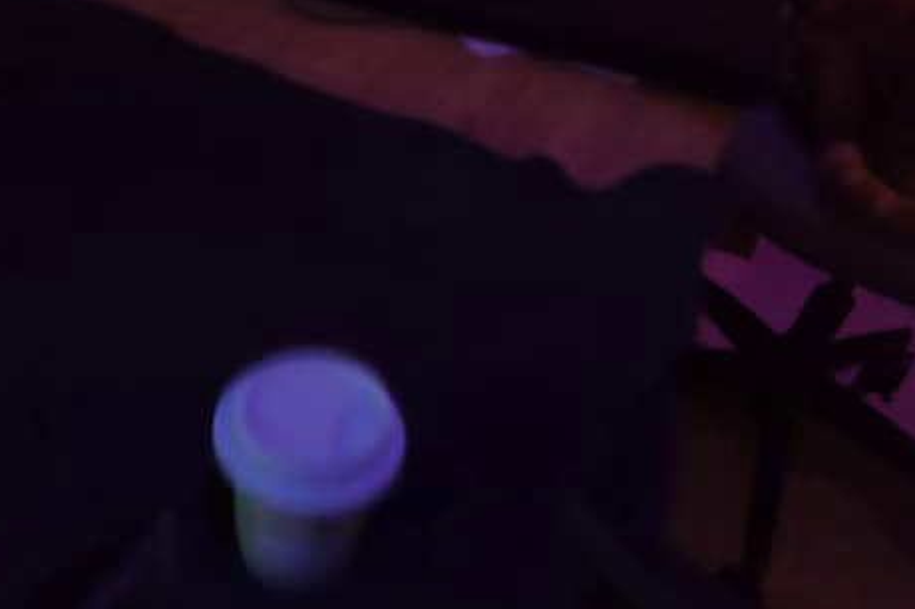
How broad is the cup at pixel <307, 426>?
That'd be about 3.3 centimeters.
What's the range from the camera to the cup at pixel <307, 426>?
It's about 16.4 centimeters away.
